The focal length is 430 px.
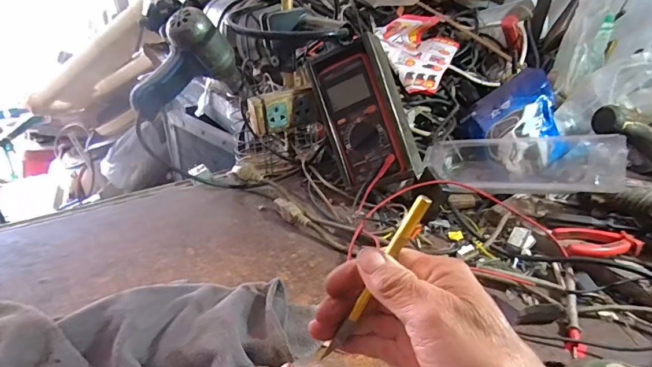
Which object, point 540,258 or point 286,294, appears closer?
point 286,294

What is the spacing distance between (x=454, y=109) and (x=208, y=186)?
0.445 meters

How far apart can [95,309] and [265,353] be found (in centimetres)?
15.6

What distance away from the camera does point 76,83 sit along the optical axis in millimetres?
1730

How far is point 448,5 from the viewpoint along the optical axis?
3.286 ft

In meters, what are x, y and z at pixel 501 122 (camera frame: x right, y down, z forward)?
(0.272, -0.095, 0.654)

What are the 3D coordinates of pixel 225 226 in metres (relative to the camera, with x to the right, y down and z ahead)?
(-0.133, 0.058, 0.571)

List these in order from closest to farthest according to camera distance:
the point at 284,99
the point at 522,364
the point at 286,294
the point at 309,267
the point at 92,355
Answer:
the point at 522,364, the point at 92,355, the point at 286,294, the point at 309,267, the point at 284,99

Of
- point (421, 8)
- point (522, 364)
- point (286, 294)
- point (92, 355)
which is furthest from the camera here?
point (421, 8)

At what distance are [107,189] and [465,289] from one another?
71.81 inches

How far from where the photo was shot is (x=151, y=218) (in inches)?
22.76

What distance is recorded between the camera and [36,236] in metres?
0.538

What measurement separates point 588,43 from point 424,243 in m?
0.532

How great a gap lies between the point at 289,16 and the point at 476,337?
1.823 feet

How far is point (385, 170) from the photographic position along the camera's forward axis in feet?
1.936

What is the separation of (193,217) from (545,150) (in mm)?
507

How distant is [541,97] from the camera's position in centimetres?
65.6

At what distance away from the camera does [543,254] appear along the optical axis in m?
0.542

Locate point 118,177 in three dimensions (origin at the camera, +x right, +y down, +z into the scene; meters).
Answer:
(-0.846, -0.023, 1.778)

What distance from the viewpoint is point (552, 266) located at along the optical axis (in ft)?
1.689

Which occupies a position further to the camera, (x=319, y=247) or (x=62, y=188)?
(x=62, y=188)

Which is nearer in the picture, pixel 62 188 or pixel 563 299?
pixel 563 299

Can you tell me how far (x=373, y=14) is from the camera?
953mm
